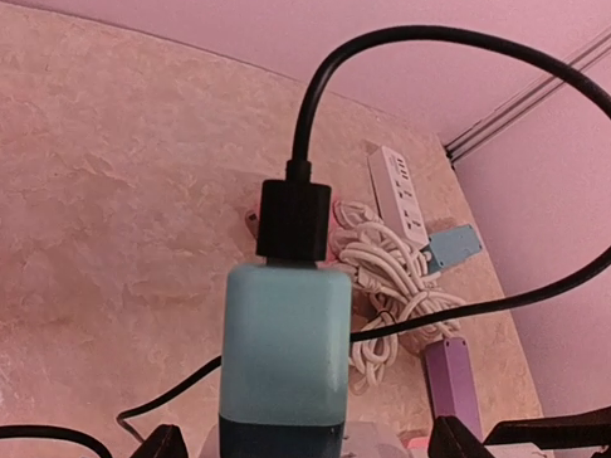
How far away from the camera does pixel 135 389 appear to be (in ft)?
0.96

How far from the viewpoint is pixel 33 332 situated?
0.867 ft

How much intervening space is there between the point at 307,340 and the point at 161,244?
306mm

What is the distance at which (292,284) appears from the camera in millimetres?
86

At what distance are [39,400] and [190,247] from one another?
0.19 metres

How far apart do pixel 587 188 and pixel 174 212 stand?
2.303ft

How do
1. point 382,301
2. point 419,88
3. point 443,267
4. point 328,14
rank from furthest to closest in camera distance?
point 419,88 → point 443,267 → point 328,14 → point 382,301

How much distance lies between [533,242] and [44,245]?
78.9 centimetres

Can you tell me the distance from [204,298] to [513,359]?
0.54m

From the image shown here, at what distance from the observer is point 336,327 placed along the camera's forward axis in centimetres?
8.6

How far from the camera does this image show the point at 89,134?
1.200 ft

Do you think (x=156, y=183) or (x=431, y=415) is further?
(x=431, y=415)

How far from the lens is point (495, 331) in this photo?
2.152ft

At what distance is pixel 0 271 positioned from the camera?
26.6 centimetres

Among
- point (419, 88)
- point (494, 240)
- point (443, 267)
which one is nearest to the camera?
point (443, 267)

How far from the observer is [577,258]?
2.284 feet

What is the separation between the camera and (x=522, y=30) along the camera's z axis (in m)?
0.62

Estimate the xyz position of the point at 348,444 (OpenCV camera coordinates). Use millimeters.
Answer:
(11, 52, 99)

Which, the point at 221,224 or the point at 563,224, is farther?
the point at 563,224

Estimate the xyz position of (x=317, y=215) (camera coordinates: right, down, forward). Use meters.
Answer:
(0.003, -0.003, 0.095)

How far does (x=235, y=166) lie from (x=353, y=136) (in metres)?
0.24

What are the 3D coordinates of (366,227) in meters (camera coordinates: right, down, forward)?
(0.059, -0.002, 0.426)

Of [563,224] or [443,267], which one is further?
[563,224]
